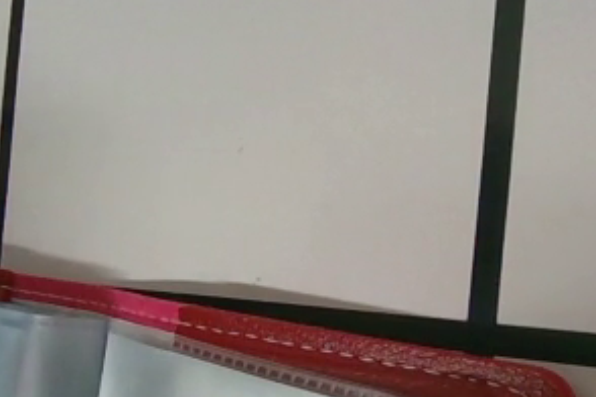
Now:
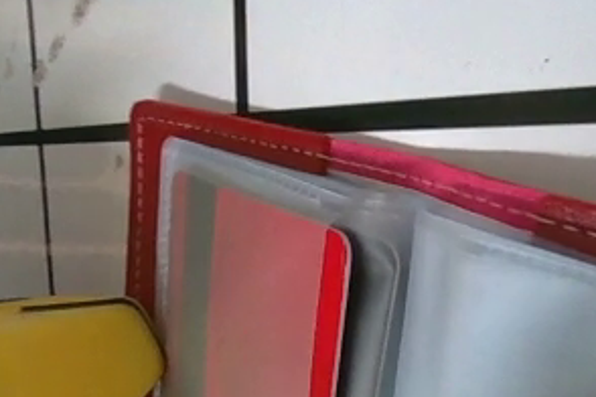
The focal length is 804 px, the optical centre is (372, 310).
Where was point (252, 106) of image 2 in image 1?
[3, 269]
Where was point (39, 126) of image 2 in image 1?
out of view
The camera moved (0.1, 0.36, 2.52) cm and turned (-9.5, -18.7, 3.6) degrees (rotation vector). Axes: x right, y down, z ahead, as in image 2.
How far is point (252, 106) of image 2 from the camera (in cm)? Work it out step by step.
In image 1: (3, 269)
Lens distortion: small
With the camera's turn undone = (3, 269) rotated by (9.5, 18.7, -3.6) degrees = (279, 156)
Parallax in y = 156 − 106 = 50 px
Pixels from centre = 156 − 310 = -154 px
Depth = (focal length × move down − pixels from centre × move ahead) / parallax = (804 × 0.36 − (-154) × 2.52) / 50 = (289.44 − (-388.08)) / 50 = 677.52 / 50 = 13.6 cm
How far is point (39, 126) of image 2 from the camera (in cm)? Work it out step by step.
In image 1: out of view, so can't triangulate
Estimated depth ≈ 21.1 cm
